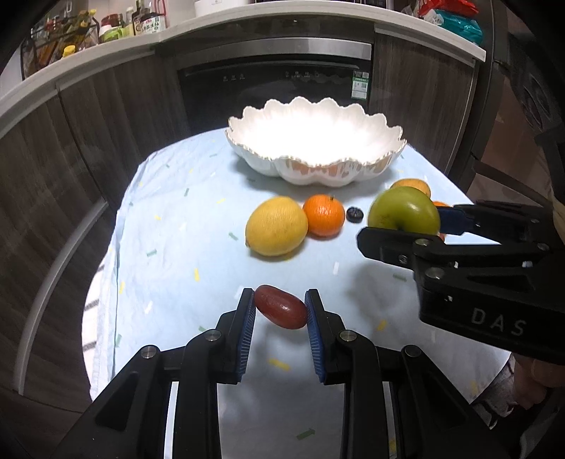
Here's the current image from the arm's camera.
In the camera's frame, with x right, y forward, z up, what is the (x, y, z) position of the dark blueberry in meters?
(0.087, 0.245, 0.031)
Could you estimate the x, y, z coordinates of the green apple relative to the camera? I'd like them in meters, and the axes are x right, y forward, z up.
(0.068, 0.108, 0.018)
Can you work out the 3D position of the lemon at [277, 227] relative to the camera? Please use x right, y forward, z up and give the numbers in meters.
(-0.002, 0.192, 0.012)
